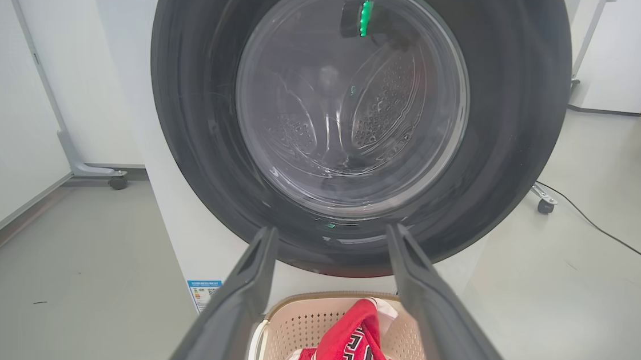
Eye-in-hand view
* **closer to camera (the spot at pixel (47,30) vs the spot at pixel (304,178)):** the spot at pixel (304,178)
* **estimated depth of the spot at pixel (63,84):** 83 cm
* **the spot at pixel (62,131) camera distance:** 87 cm
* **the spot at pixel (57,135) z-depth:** 86 cm
